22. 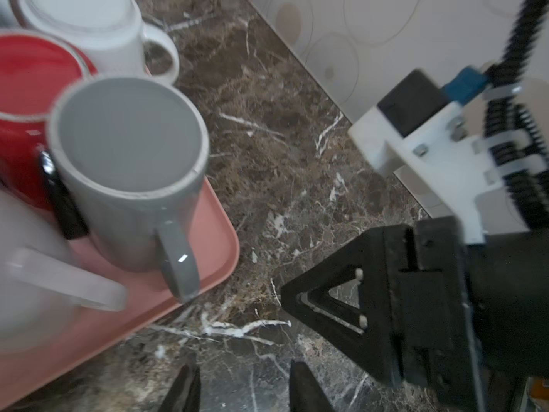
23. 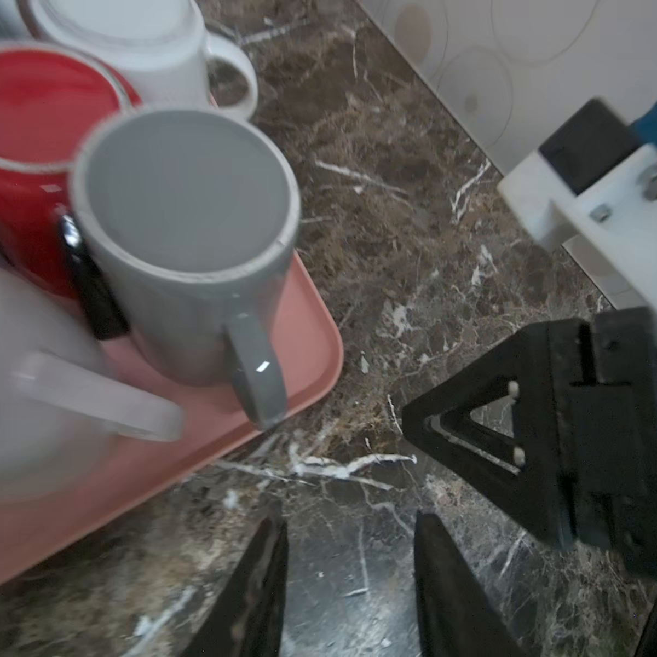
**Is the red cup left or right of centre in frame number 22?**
left

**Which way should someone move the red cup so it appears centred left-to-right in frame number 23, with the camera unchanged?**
right

